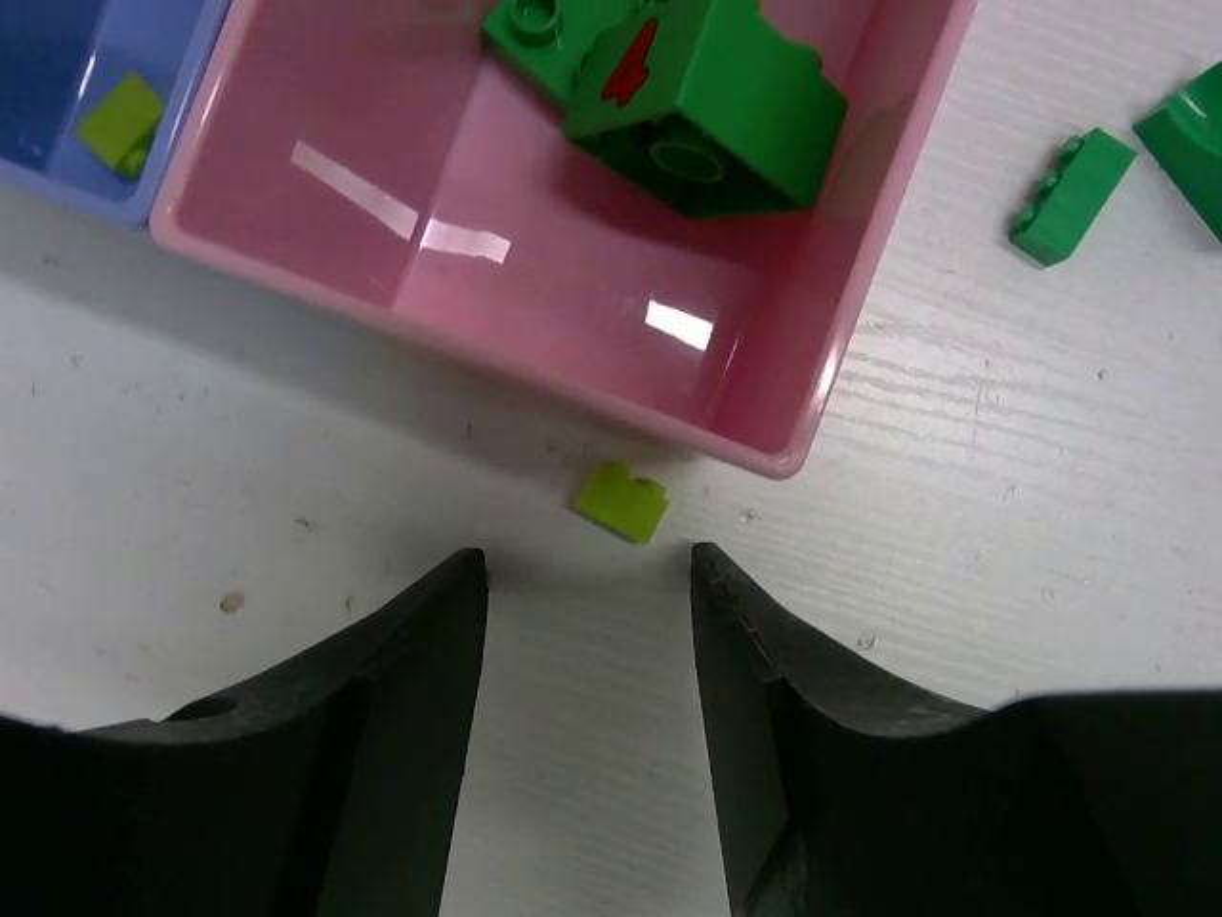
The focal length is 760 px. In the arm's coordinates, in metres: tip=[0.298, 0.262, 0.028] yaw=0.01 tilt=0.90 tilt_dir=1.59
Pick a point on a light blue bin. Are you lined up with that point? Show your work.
Light blue bin: at (65, 48)
Going straight down, the gripper lands at: (589, 559)
Offset right in the image ≈ -0.098 m
Offset up in the image ≈ 0.100 m
Image right, in the arm's axes = (cos(yaw), sin(yaw)) = (cos(0.01), sin(0.01)) = (1.000, 0.010)
Image up, in the arm's axes = (-sin(yaw), cos(yaw)) = (-0.010, 1.000)
Move = offset right · image right + offset up · image up = -0.098 · (1.000, 0.010) + 0.100 · (-0.010, 1.000) = (-0.099, 0.099) m
New position = tip + move = (0.298, 0.262) + (-0.099, 0.099) = (0.199, 0.361) m
Length of the move = √((-0.099)² + 0.099²) = 0.140 m
Lined up (within 0.02 m)? 0.140 ≥ 0.02, so no
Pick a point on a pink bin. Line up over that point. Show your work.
Pink bin: at (367, 170)
Going straight down, the gripper lands at: (589, 559)
Offset right in the image ≈ -0.032 m
Offset up in the image ≈ 0.065 m
Image right, in the arm's axes = (cos(yaw), sin(yaw)) = (cos(0.01), sin(0.01)) = (1.000, 0.010)
Image up, in the arm's axes = (-sin(yaw), cos(yaw)) = (-0.010, 1.000)
Move = offset right · image right + offset up · image up = -0.032 · (1.000, 0.010) + 0.065 · (-0.010, 1.000) = (-0.033, 0.065) m
New position = tip + move = (0.298, 0.262) + (-0.033, 0.065) = (0.265, 0.327) m
Length of the move = √((-0.033)² + 0.065²) = 0.073 m
Lined up before moving (within 0.02 m)? 0.073 ≥ 0.02, so no
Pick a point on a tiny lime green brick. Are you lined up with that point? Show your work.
Tiny lime green brick: at (121, 128)
Going straight down, the gripper lands at: (589, 559)
Offset right in the image ≈ -0.086 m
Offset up in the image ≈ 0.083 m
Image right, in the arm's axes = (cos(yaw), sin(yaw)) = (cos(0.01), sin(0.01)) = (1.000, 0.010)
Image up, in the arm's axes = (-sin(yaw), cos(yaw)) = (-0.010, 1.000)
Move = offset right · image right + offset up · image up = -0.086 · (1.000, 0.010) + 0.083 · (-0.010, 1.000) = (-0.087, 0.082) m
New position = tip + move = (0.298, 0.262) + (-0.087, 0.082) = (0.211, 0.344) m
Length of the move = √((-0.087)² + 0.082²) = 0.120 m
Lined up (within 0.02 m)? 0.120 ≥ 0.02, so no
